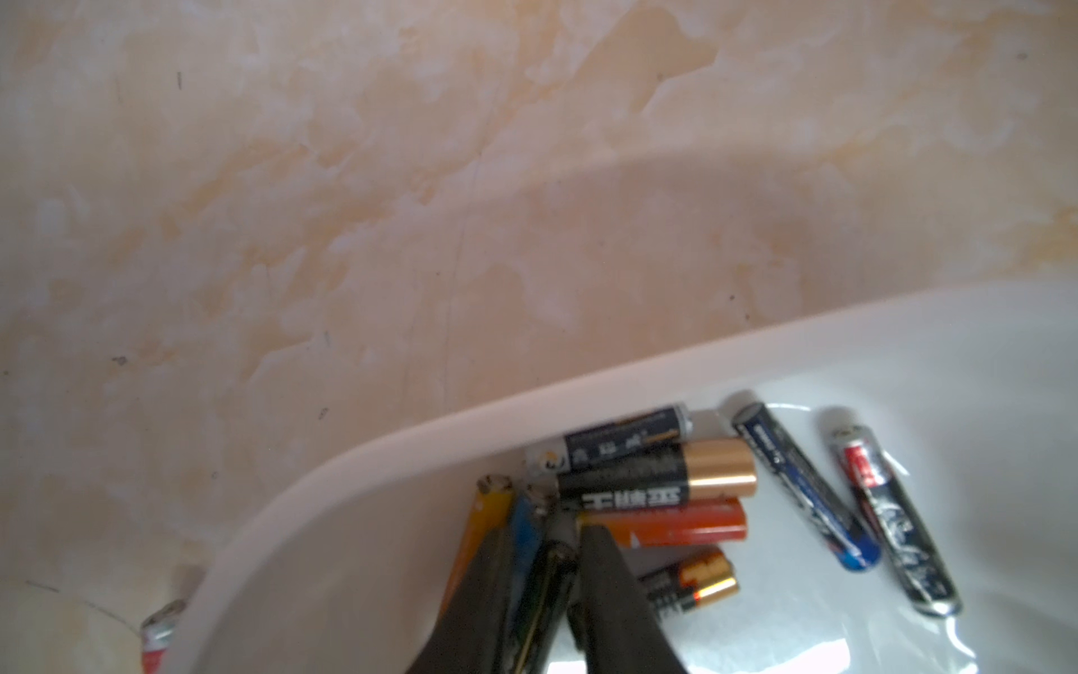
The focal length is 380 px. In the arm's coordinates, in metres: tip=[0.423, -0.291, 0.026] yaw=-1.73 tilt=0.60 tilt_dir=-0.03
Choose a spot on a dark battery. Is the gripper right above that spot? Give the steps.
Dark battery: pixel (543, 588)
Spot straight below the gripper: (542, 546)
Offset right in the image ≈ -0.001 m
Offset up in the image ≈ -0.009 m
Image right, in the arm's axes = (cos(yaw), sin(yaw)) = (cos(-1.73), sin(-1.73)) = (-0.159, -0.987)
Image up, in the arm's axes = (-sin(yaw), cos(yaw)) = (0.987, -0.159)
Move = offset right * image right + offset up * image up = -0.001 * (-0.159, -0.987) + (-0.009) * (0.987, -0.159) = (-0.009, 0.002) m
New position = tip + move = (0.423, -0.291) + (-0.009, 0.002) = (0.414, -0.289) m
Length of the move = sqrt((-0.009)^2 + 0.002^2) = 0.009 m
Lined up (within 0.02 m)? 0.009 < 0.02, so yes
